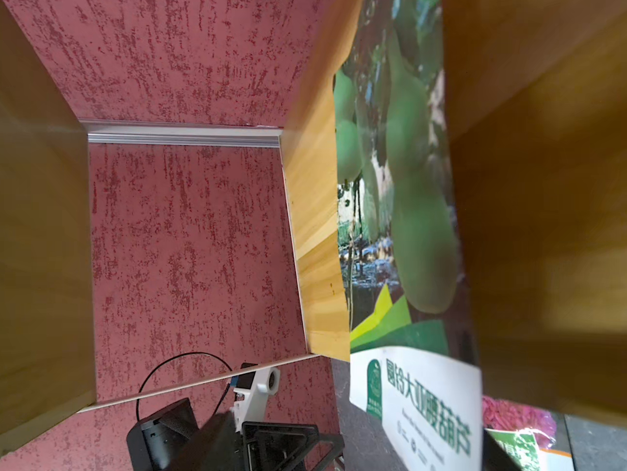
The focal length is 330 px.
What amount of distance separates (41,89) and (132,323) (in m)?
0.545

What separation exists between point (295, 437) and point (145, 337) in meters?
0.458

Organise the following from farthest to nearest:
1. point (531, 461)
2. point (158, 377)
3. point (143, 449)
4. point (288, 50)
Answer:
point (158, 377), point (288, 50), point (143, 449), point (531, 461)

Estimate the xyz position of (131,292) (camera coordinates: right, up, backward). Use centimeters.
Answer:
(-36.4, -10.8, -68.5)

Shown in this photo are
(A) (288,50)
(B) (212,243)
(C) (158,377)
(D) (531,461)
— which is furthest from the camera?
(B) (212,243)

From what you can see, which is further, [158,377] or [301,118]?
[158,377]

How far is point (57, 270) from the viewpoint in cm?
23.2

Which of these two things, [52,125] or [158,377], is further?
[158,377]

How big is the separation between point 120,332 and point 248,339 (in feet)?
0.812

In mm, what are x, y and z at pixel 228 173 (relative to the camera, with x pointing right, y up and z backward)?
(-196, 134, -793)

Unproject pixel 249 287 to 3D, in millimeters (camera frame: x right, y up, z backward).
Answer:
(-142, -112, -754)

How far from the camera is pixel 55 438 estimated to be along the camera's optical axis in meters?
0.603

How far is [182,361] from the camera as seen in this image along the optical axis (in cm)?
68.3

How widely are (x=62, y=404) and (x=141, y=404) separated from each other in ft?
1.652

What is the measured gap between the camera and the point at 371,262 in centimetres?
13.3

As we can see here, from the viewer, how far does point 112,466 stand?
0.617 m

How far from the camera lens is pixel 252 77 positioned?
0.642m

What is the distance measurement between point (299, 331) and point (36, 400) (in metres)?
0.597

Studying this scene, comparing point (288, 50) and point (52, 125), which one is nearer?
point (52, 125)

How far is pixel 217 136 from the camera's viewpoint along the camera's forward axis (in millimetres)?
780

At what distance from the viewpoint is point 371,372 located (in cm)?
13.0

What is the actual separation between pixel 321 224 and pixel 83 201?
0.194 metres

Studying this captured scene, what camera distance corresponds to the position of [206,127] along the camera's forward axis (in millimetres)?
772
